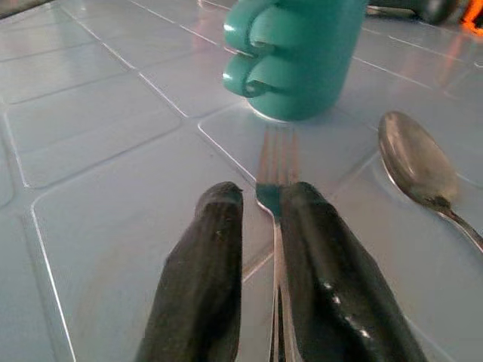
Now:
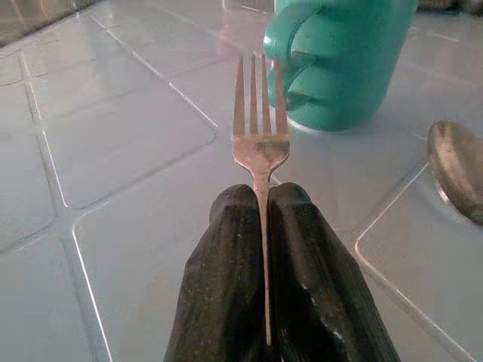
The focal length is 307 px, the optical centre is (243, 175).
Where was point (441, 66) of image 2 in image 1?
[398, 67]
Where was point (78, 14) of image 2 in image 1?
[48, 5]
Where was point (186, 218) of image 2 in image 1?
[148, 197]
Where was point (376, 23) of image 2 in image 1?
[330, 16]
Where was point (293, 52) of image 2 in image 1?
[254, 41]
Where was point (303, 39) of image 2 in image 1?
[263, 29]
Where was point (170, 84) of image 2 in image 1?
[139, 74]
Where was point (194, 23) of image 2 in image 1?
[167, 19]
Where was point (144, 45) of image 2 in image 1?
[116, 37]
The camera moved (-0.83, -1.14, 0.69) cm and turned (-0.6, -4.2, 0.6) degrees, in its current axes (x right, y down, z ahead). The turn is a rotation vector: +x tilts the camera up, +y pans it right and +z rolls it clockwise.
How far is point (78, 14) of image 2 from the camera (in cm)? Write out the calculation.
In image 1: (48, 5)
Lens distortion: small
With the camera's turn undone = (48, 5) rotated by (0.6, 4.2, -0.6) degrees = (76, 10)
Shift in y = 10 - 14 = -4 px, too small to triangulate
Estimated depth ≈ 50.0 cm
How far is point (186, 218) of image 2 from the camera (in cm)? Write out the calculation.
In image 1: (148, 197)
Lens distortion: small
With the camera's turn undone = (148, 197) rotated by (0.6, 4.2, -0.6) degrees = (172, 194)
Shift in y = 194 - 218 = -24 px
Pixels from centre = 194 - 175 = 19 px
Depth = (focal length · move down - pixels from centre · move ahead) / shift = (307 · (-1.14) - 19 · 0.69) / (-24) = (-349.98 - 13.11) / (-24) = -363.09 / (-24) = 15.1 cm
